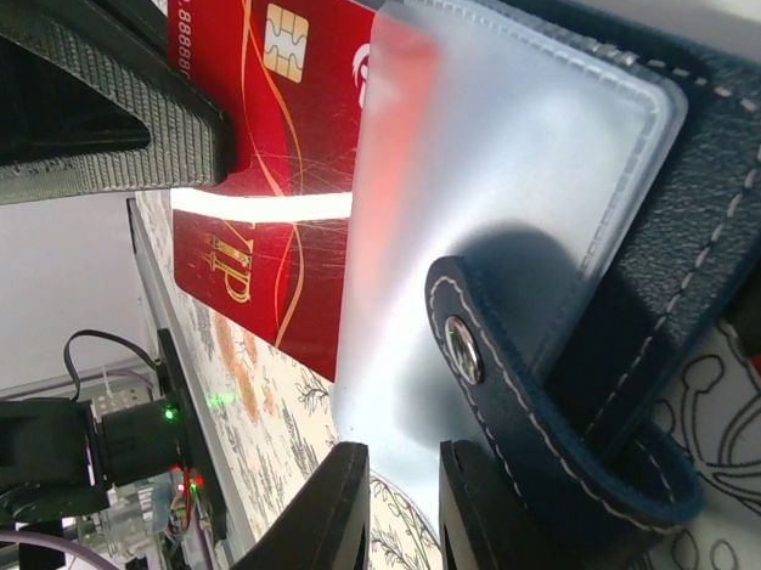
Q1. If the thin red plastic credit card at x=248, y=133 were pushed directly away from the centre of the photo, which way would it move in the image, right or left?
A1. left

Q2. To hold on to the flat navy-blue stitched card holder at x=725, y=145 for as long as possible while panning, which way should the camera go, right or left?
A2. right

